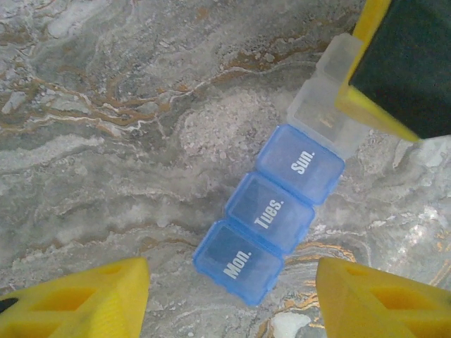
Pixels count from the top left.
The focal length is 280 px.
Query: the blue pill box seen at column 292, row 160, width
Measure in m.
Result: For the blue pill box seen at column 292, row 160, the width is 0.028 metres.
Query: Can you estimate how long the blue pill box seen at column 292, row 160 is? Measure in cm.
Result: Based on the photo, the length of the blue pill box seen at column 292, row 160 is estimated at 4.0 centimetres.
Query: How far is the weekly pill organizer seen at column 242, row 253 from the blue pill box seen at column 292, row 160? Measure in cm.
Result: Measured in 3D, the distance from the weekly pill organizer seen at column 242, row 253 to the blue pill box seen at column 292, row 160 is 5.2 centimetres.
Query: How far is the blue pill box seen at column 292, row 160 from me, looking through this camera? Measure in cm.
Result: The distance from the camera to the blue pill box seen at column 292, row 160 is 13.7 centimetres.
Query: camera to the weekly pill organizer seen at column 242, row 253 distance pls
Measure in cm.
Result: The estimated depth of the weekly pill organizer seen at column 242, row 253 from the camera is 13.4 centimetres.
